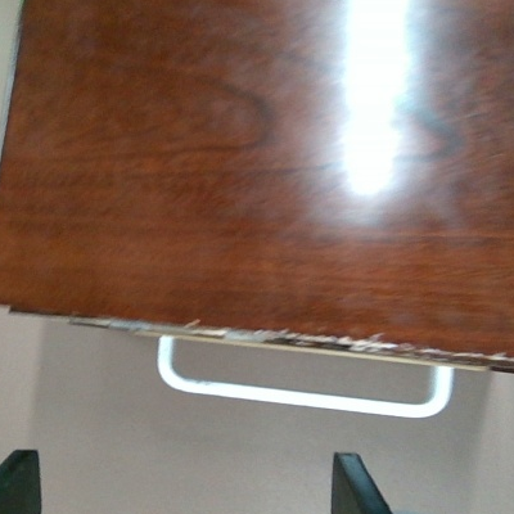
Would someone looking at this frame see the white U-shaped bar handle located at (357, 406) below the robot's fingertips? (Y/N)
N
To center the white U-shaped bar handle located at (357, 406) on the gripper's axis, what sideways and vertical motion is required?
right: 13.1 centimeters, then down: 6.1 centimeters
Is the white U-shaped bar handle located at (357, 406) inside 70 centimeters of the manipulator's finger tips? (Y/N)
Y
